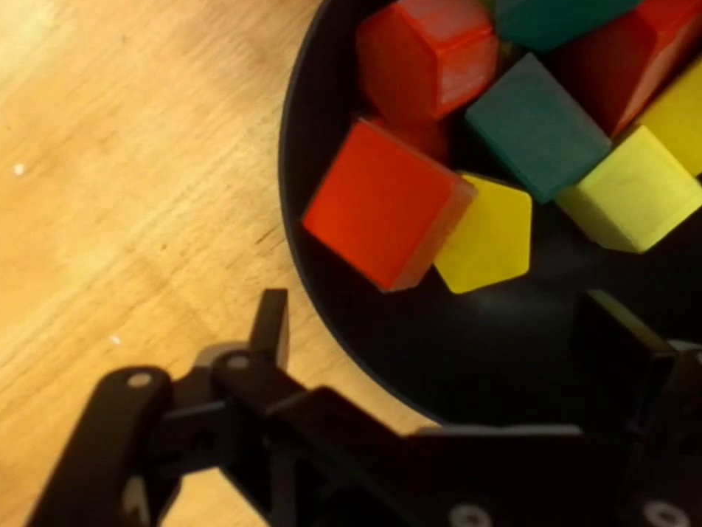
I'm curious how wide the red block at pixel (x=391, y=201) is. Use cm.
4.1 cm.
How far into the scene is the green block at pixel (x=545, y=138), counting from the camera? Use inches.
6.6 in.
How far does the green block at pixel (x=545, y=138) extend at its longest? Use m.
0.040 m.
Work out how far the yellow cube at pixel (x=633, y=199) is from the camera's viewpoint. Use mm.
176 mm.
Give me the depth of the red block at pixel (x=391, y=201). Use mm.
155 mm.
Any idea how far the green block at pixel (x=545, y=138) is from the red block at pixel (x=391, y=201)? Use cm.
5.6 cm.
